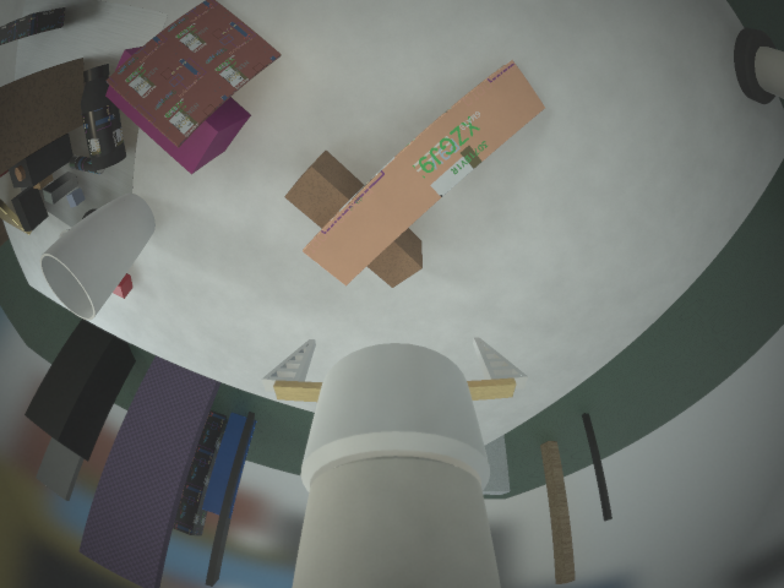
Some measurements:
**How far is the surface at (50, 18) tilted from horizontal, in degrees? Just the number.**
90

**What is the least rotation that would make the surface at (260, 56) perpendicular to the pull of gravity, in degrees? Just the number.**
46

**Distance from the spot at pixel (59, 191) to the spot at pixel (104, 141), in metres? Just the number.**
0.15

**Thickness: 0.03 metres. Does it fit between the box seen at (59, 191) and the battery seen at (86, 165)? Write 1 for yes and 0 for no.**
0

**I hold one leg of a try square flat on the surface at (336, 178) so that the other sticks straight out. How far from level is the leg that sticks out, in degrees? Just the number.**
1

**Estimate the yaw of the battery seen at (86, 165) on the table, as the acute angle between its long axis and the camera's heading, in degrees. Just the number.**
75

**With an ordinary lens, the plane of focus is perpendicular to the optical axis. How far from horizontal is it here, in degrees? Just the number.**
43

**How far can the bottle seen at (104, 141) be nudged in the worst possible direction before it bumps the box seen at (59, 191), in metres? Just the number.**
0.10

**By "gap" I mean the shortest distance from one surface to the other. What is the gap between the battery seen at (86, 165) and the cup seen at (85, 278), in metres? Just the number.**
0.04

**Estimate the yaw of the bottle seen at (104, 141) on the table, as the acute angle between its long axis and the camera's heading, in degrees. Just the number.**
5

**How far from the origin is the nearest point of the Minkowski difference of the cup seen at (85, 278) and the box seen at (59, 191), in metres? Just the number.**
0.09

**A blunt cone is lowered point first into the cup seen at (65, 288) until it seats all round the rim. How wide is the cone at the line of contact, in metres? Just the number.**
0.09

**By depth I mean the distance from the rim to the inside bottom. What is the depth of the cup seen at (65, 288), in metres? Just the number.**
0.13

